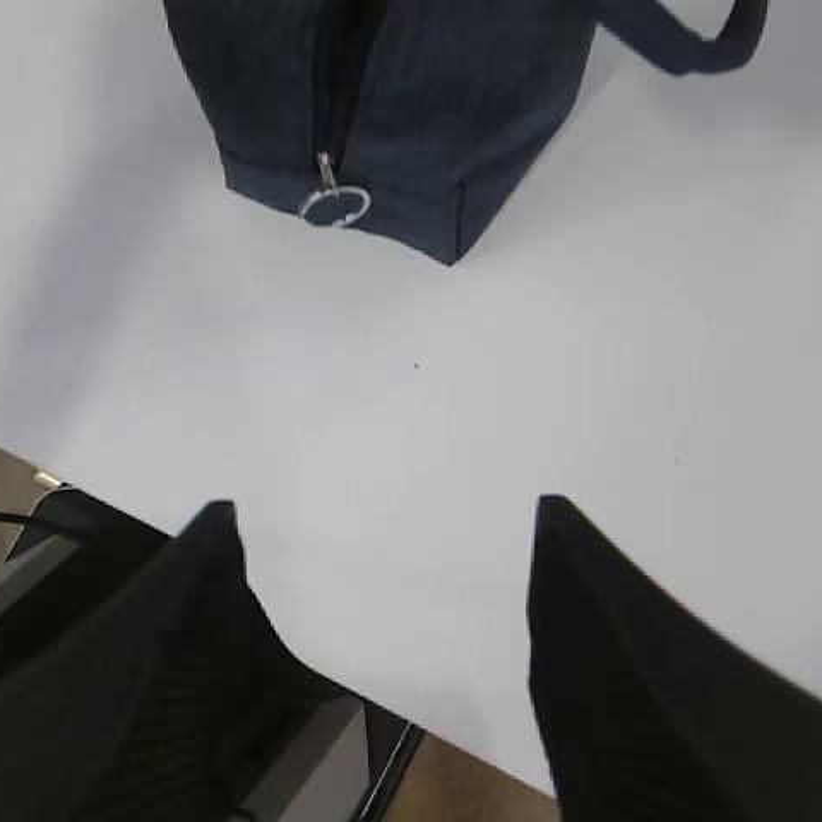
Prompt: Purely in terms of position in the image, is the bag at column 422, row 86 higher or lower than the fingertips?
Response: higher

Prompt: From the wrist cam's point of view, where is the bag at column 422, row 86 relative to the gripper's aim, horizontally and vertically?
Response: right by 1.5 centimetres, then up by 4.9 centimetres

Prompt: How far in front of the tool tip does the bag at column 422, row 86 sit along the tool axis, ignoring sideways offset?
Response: about 16.5 centimetres

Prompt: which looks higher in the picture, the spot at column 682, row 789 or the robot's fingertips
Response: the robot's fingertips

